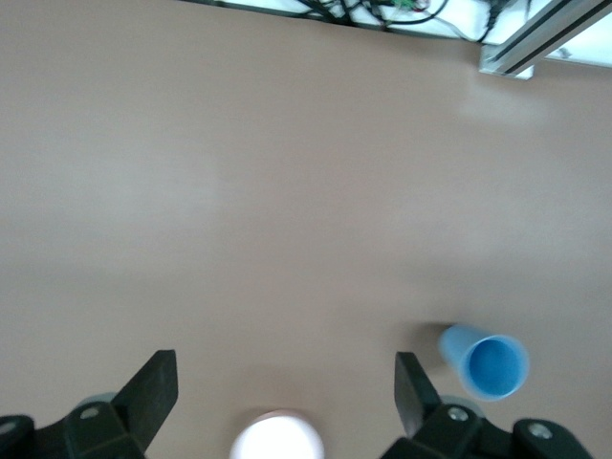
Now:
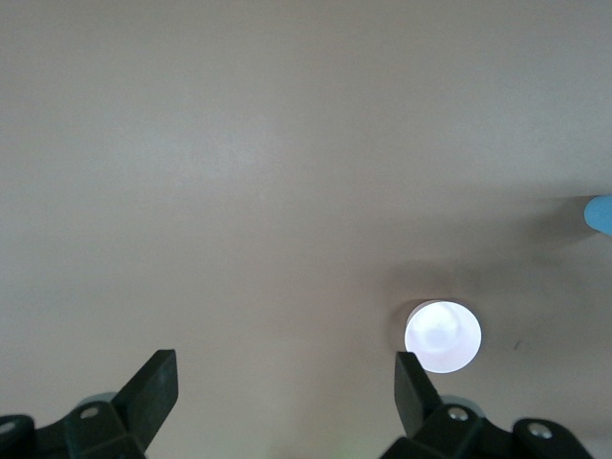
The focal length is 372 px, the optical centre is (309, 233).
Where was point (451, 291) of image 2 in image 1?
[302, 403]
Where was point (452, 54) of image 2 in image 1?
[331, 162]
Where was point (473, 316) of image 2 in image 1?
[321, 433]
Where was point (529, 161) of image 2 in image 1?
[394, 280]
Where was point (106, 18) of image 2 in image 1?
out of view
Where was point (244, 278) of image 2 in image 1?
[78, 358]
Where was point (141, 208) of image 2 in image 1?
out of view
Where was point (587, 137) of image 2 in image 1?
[451, 265]
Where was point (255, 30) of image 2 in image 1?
[137, 102]
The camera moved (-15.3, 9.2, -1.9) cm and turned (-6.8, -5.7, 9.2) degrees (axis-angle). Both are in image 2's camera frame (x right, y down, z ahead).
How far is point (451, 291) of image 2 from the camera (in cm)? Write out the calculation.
In image 1: (302, 403)
Lens distortion: small
Corrected for the turn = (302, 403) rotated by (6.8, 5.7, -9.2) degrees = (361, 349)
Parallax in x = 361 - 451 = -90 px
Pixels from centre = 361 - 309 = 52 px
Depth = (focal length · move right - pixels from centre · move ahead) / parallax = (372 · (-15.3) - 52 · (-1.9)) / (-90) = (-5691.6 - (-98.8)) / (-90) = -5592.8 / (-90) = 62.1 cm
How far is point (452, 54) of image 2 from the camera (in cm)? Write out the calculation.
In image 1: (331, 162)
Lens distortion: small
Corrected for the turn = (331, 162) rotated by (6.8, 5.7, -9.2) degrees = (354, 108)
Parallax in x = 354 - 452 = -98 px
Pixels from centre = 354 - 309 = 45 px
Depth = (focal length · move right - pixels from centre · move ahead) / parallax = (372 · (-15.3) - 45 · (-1.9)) / (-98) = (-5691.6 - (-85.5)) / (-98) = -5606.1 / (-98) = 57.2 cm
